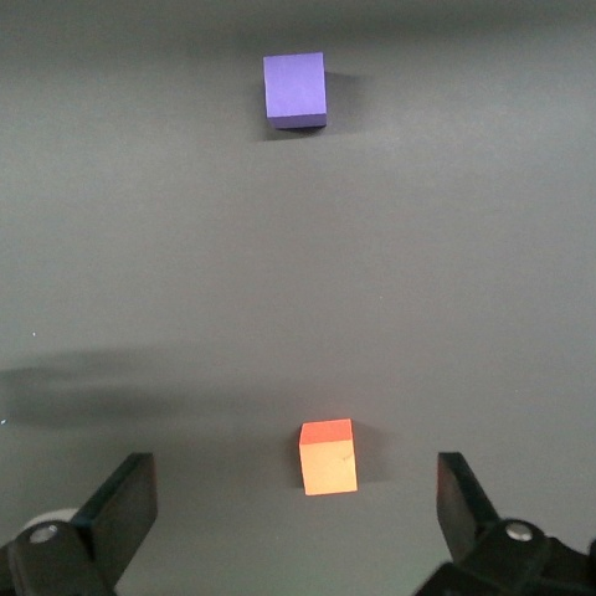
A gripper closing on the orange block @ 328,456 needs an opening of about 6.5 cm.
The distance from the orange block @ 328,456 to the purple block @ 294,90 is 39.7 cm.
